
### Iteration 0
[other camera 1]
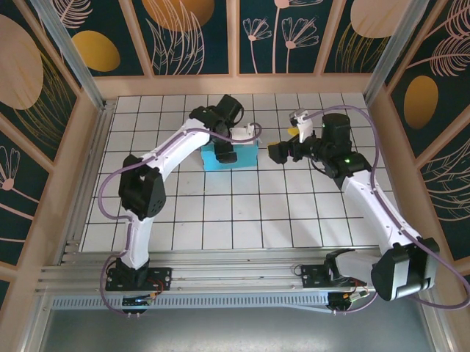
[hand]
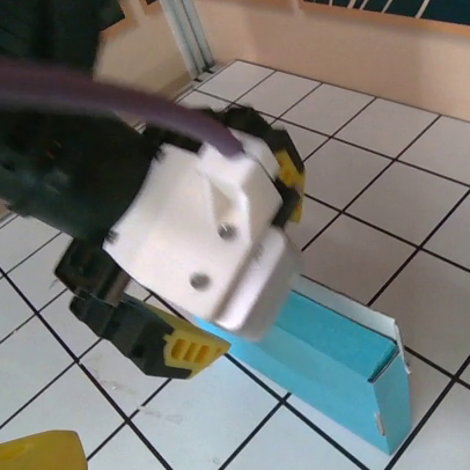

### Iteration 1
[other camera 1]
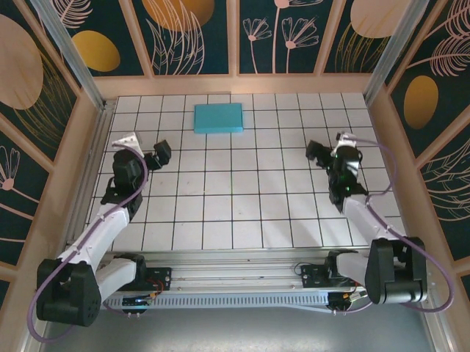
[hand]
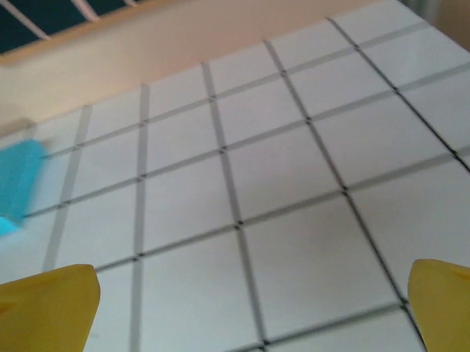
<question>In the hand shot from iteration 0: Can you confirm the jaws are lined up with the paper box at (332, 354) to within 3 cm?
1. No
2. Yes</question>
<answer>1</answer>
